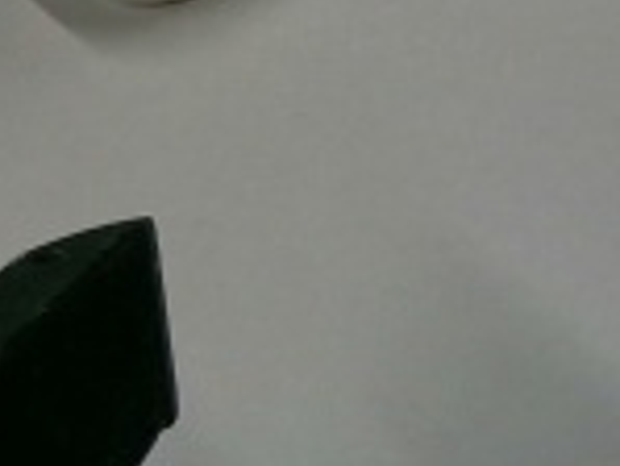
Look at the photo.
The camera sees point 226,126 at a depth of 17.7cm.
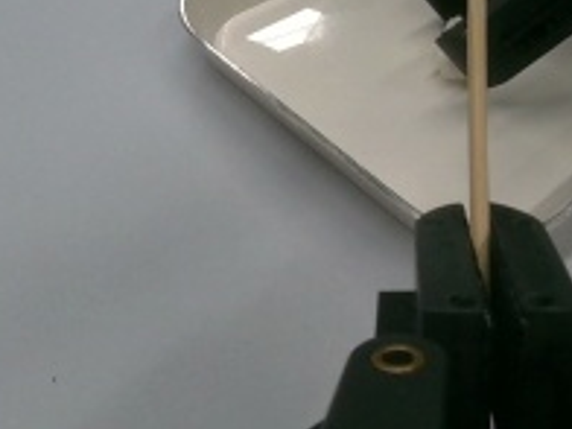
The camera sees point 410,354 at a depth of 6.9cm.
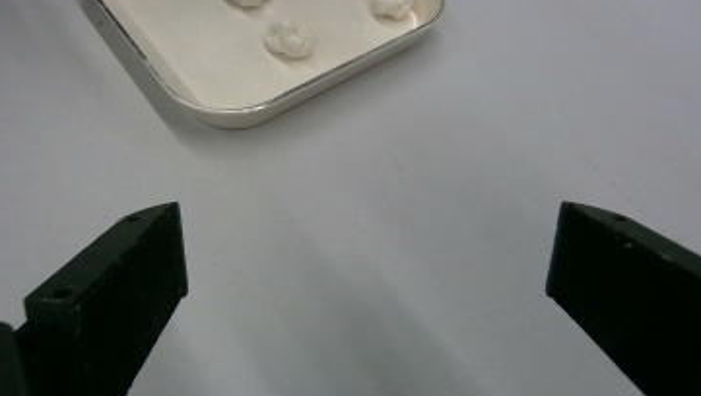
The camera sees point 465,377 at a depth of 14.0cm.
